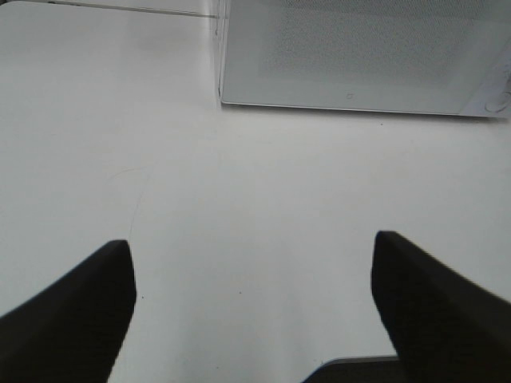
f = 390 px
Query: Would a 60cm advance of the TCP along its approach vector fall short of the microwave at (359, 56)?
A: No B: Yes
Result: A
Query: If you want to line up with the microwave at (359, 56), is it a left or a right move?
A: right B: left
Result: A
Query: How far above or below the gripper's pointing line does the microwave at (359, 56) sit in the in-hand camera?
A: up 4cm B: down 4cm
Result: A
